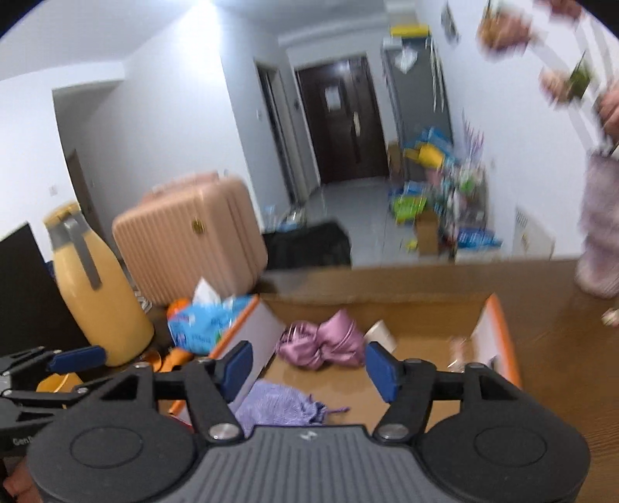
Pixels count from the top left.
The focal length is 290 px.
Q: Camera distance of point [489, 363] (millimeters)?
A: 260 mm
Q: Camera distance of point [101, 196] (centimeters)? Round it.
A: 314 cm
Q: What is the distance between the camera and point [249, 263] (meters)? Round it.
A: 0.54 m
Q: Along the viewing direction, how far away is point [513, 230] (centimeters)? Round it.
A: 118 cm
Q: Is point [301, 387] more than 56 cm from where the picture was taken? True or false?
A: False
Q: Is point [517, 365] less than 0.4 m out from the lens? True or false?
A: True
